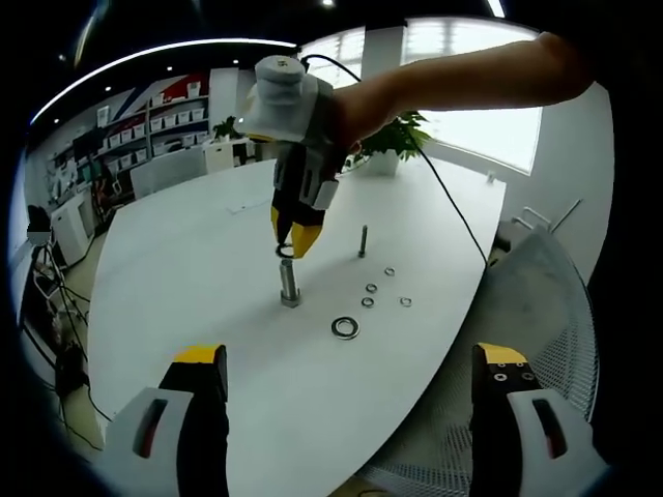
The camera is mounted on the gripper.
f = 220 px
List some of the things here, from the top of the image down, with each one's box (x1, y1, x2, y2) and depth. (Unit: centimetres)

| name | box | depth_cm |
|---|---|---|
| white storage bin | [178, 111, 191, 124] | 293.0 |
| green potted plant | [346, 111, 431, 176] | 88.2 |
| white storage bin | [182, 134, 196, 147] | 321.4 |

